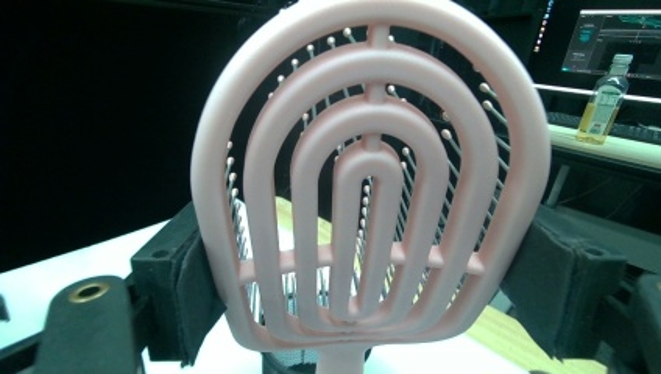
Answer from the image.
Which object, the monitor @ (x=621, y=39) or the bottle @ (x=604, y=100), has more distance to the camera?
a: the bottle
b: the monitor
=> b
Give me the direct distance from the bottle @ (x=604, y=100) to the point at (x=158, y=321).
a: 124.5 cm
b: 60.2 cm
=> a
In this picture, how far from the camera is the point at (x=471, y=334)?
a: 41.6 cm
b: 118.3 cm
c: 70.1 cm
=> a
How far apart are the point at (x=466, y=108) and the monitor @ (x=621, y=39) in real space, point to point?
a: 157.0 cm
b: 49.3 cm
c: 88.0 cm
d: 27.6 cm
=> a
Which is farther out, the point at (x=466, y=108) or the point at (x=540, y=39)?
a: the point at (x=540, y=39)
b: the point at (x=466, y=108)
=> a
